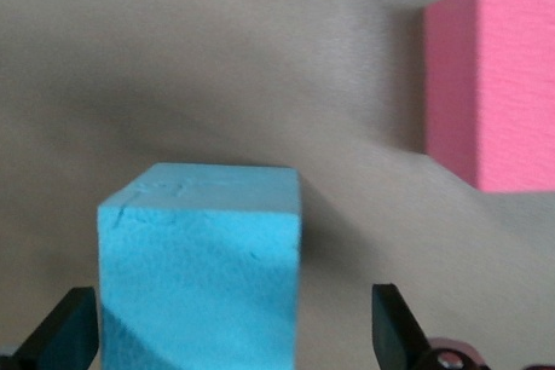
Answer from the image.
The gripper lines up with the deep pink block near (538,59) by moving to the right.
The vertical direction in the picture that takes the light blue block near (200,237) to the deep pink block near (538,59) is up.
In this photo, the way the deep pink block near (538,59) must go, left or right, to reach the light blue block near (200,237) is left.
